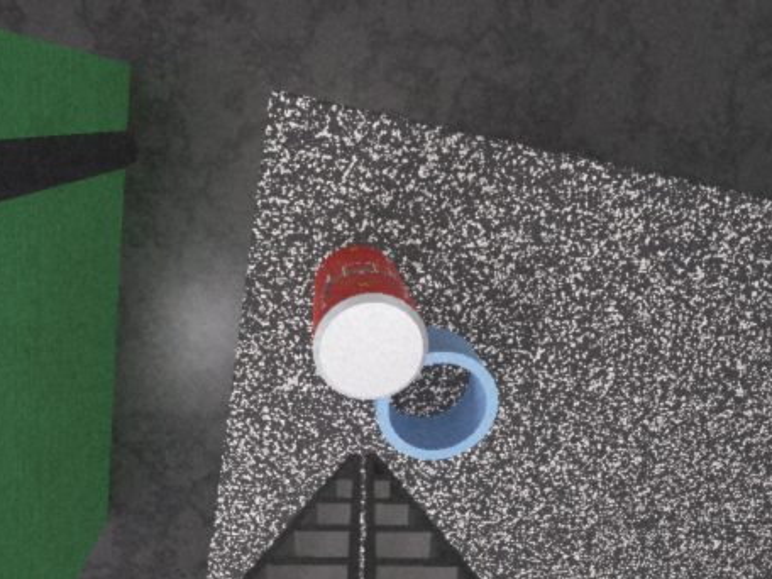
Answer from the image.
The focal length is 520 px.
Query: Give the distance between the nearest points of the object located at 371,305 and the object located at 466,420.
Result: 0.022 m
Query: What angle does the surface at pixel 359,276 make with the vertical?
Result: 0 degrees
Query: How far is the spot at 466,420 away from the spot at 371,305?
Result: 0.186 m
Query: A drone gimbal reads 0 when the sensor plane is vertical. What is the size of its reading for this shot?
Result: 70 degrees
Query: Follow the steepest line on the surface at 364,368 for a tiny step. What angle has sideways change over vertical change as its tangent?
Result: 90 degrees
